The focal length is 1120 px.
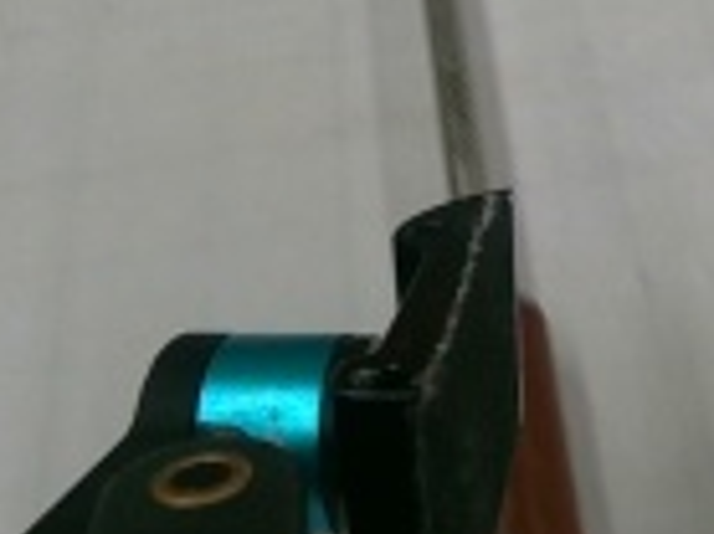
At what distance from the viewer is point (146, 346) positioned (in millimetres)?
192

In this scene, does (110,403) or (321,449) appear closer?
(321,449)

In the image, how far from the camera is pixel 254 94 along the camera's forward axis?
219 millimetres

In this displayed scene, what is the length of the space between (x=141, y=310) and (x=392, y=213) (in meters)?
0.044

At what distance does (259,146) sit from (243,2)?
3.9 centimetres

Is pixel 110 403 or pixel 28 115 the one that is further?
pixel 28 115

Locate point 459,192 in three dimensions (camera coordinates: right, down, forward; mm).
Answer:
(18, -13, 195)

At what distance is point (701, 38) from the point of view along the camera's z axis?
0.202 metres

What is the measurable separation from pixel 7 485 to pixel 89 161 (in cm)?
6.2

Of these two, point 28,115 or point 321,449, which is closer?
point 321,449

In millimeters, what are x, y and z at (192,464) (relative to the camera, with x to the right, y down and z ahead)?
(-9, 12, 73)

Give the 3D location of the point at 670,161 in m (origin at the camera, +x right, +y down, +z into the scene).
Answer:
(0.054, -0.018, 0.187)

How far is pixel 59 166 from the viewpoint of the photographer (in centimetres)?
21.9

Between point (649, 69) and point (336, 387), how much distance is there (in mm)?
142

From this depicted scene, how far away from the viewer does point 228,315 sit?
0.628 feet

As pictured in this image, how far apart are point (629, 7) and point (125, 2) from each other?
0.102m

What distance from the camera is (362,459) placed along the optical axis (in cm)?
7.5

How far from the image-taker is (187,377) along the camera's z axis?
84mm

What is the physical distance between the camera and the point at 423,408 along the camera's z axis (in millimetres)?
74

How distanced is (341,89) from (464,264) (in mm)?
128

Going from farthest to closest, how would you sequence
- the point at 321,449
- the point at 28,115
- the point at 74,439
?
the point at 28,115
the point at 74,439
the point at 321,449

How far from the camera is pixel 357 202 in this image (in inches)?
7.81

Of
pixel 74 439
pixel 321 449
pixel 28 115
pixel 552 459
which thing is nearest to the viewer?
pixel 321 449
